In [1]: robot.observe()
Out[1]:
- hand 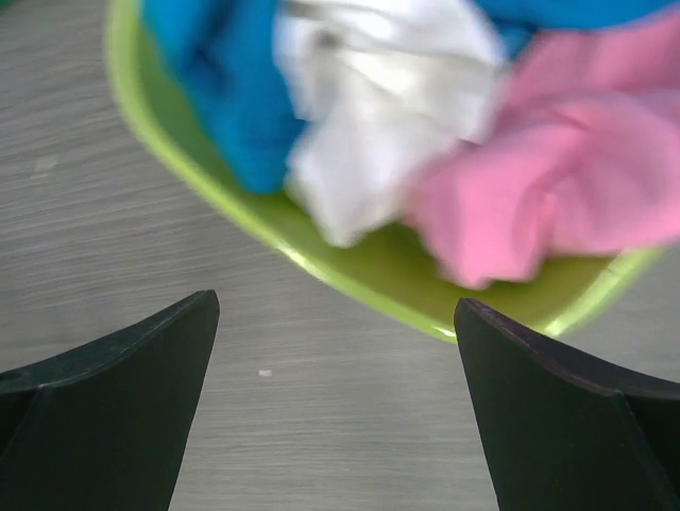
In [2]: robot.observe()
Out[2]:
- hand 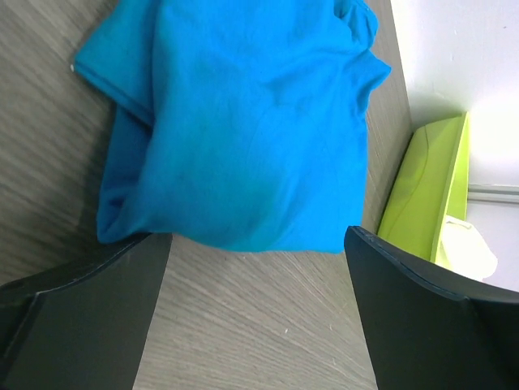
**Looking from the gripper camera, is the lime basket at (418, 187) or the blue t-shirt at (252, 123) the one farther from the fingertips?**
the lime basket

